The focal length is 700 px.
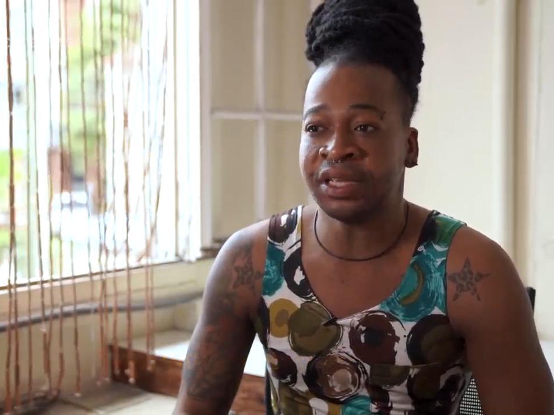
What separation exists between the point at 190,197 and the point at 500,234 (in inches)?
41.6

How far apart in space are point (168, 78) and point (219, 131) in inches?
10.5

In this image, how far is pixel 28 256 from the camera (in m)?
1.93

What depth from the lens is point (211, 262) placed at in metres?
2.45

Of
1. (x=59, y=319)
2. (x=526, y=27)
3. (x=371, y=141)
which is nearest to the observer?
(x=371, y=141)

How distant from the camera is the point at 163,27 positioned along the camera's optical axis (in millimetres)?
2291

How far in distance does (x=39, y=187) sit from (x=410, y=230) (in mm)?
1372

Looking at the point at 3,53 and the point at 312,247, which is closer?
the point at 312,247

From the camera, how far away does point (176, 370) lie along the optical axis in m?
2.01

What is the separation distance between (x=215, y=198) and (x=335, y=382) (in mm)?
1500

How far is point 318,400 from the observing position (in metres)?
1.08

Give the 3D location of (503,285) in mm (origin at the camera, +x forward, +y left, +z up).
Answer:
(1010, -321, -110)

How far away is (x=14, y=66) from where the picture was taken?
2017 millimetres

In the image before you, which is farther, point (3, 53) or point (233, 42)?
point (233, 42)

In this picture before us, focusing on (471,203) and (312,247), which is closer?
(312,247)

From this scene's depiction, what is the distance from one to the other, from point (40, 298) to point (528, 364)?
4.43 feet

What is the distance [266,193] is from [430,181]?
0.62m

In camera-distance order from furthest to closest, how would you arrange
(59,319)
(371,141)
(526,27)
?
(526,27), (59,319), (371,141)

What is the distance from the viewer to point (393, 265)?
3.52ft

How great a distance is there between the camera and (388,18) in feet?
3.41

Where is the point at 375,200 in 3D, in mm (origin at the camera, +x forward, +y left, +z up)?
(1029, -144, 11)

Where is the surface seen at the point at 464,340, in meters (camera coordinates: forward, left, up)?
(1.04, -0.27, -0.19)

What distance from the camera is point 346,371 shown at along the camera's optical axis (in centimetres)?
106
